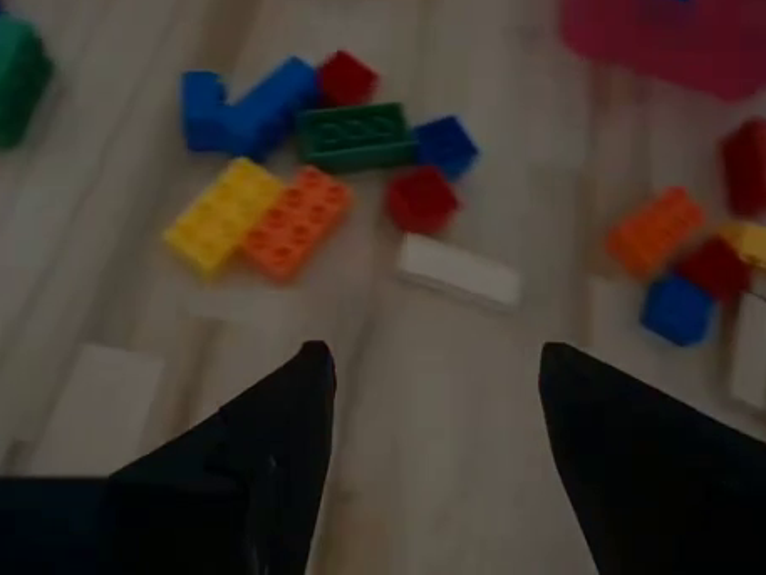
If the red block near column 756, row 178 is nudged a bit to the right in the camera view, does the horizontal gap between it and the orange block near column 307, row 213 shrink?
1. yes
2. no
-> 2
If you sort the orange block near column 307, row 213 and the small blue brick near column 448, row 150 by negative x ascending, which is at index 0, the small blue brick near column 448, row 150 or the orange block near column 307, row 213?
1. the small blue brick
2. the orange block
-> 1
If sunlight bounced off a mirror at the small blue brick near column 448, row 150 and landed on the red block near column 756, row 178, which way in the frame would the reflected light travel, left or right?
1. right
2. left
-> 1
